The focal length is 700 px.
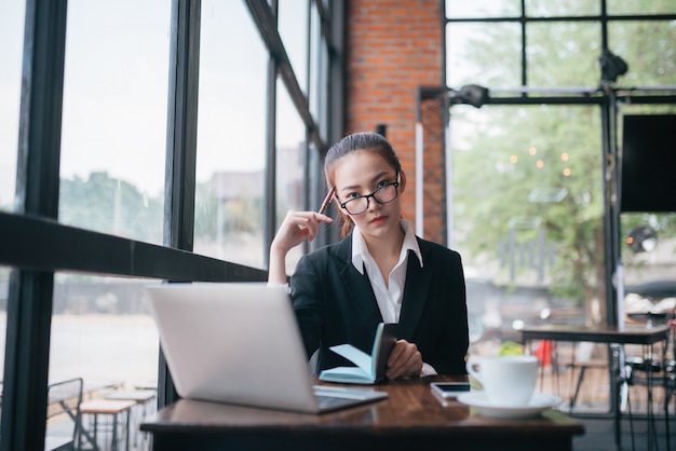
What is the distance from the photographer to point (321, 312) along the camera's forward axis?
176cm

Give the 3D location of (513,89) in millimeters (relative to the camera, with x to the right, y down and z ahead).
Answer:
(1484, -1155, 5934)

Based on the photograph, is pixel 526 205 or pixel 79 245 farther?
pixel 526 205

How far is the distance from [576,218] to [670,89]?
4.26 ft

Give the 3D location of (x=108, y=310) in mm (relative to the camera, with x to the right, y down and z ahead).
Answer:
(-455, 168, 1392)

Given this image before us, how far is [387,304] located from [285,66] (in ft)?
6.89

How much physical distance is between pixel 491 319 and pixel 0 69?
5452 millimetres

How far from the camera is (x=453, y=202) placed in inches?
245

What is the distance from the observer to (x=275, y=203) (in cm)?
343

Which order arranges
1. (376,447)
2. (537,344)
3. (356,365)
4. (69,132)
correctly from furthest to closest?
(537,344), (356,365), (69,132), (376,447)

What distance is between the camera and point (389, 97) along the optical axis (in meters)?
6.33

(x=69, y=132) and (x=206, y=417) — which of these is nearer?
(x=206, y=417)

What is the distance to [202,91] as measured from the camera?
2154 millimetres

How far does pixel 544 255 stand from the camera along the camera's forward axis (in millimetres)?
6070

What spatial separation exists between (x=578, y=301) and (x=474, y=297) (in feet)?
2.85

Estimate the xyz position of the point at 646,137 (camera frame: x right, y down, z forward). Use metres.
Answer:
(2.49, -0.71, 5.67)

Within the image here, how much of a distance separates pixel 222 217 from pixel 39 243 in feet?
4.93

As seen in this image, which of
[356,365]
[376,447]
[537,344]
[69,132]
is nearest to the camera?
[376,447]

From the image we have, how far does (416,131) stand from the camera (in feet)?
20.1

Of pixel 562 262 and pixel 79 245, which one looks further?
pixel 562 262

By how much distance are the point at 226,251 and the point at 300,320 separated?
0.92m

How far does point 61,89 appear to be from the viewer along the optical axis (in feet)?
3.75

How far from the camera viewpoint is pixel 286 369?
100 centimetres
